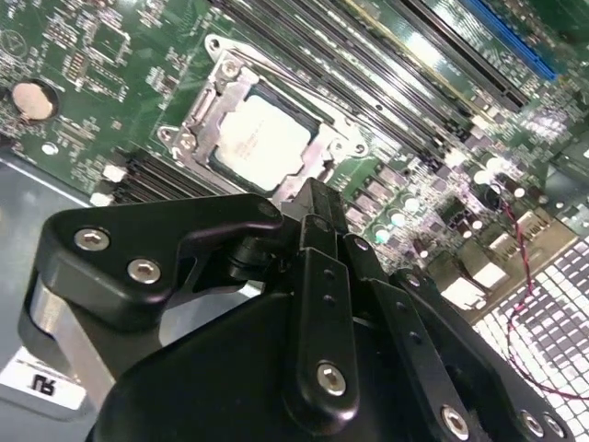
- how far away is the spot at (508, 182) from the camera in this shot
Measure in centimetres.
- 22 cm
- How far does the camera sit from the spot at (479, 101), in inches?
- 8 in
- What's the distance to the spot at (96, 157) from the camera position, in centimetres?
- 22 cm
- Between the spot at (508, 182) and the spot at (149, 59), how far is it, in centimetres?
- 22 cm
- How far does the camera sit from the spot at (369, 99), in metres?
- 0.20 m
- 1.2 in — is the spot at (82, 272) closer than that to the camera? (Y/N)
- N
